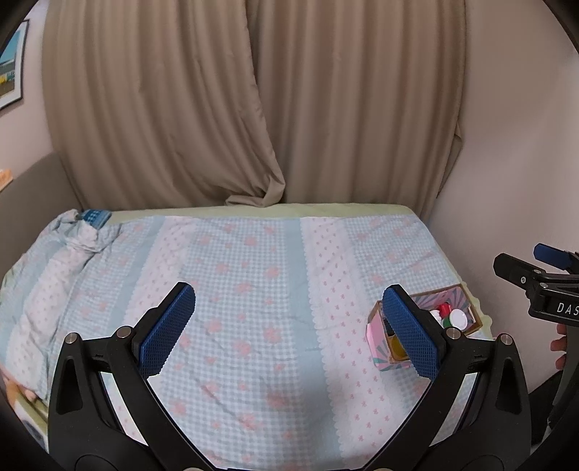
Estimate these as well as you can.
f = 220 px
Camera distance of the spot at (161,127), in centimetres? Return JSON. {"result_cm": 71.4}
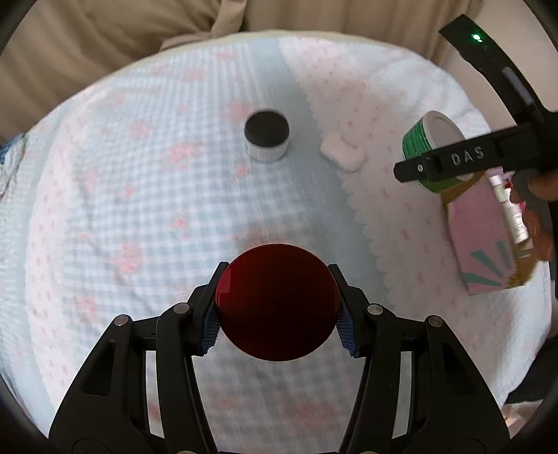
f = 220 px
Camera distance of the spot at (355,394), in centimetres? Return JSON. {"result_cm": 16.6}
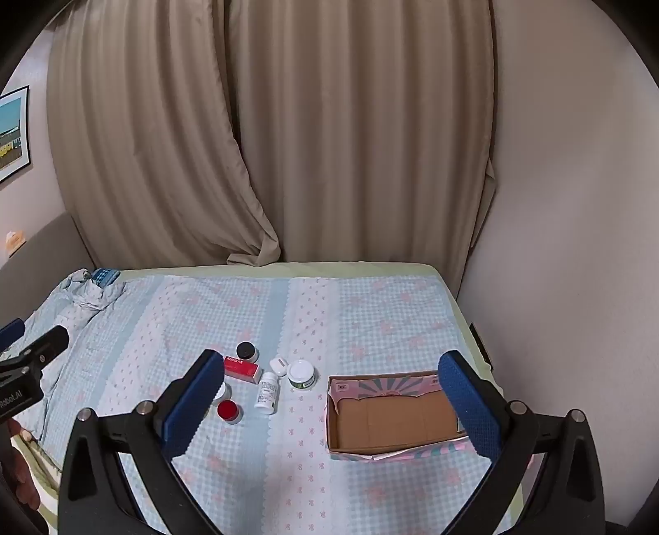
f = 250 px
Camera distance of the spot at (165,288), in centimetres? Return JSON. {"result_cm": 88.3}
